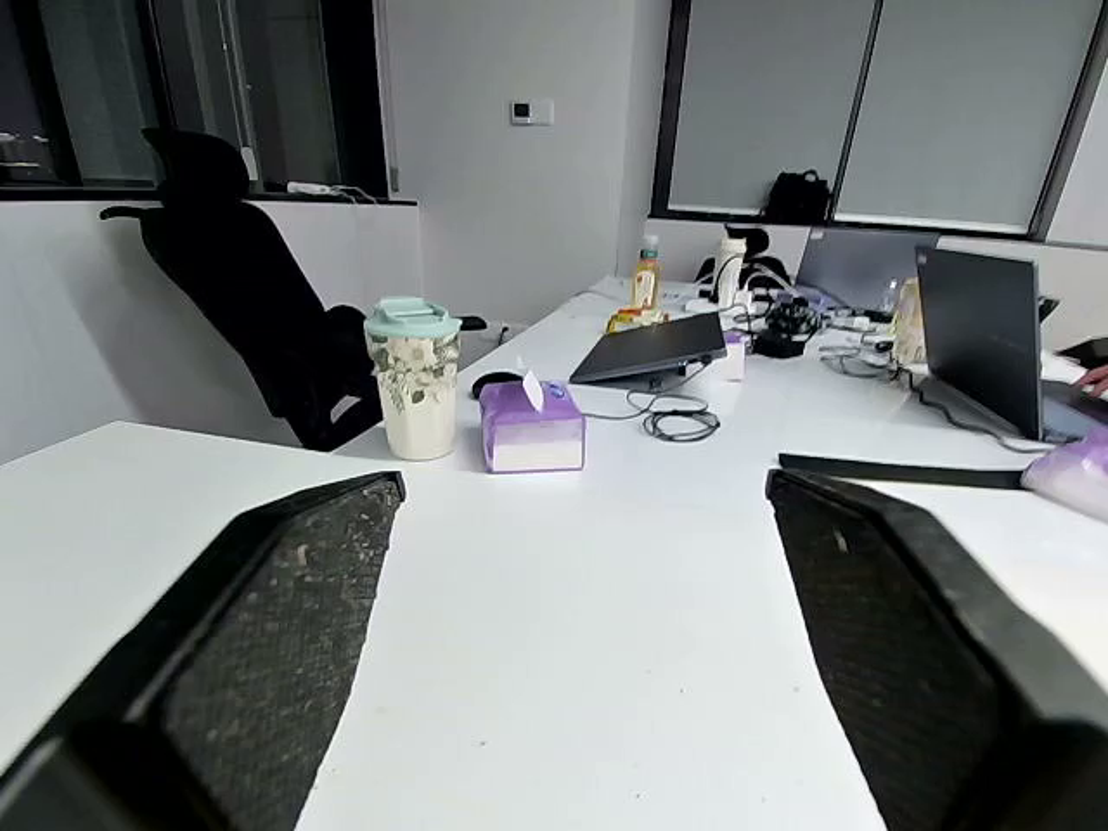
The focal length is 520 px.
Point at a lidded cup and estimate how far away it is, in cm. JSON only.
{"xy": [414, 378], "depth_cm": 49.4}
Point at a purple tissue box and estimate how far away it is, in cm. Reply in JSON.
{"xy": [532, 428], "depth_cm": 51.4}
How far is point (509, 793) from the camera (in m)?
0.242
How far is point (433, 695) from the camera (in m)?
0.288
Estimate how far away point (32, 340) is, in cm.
96.8
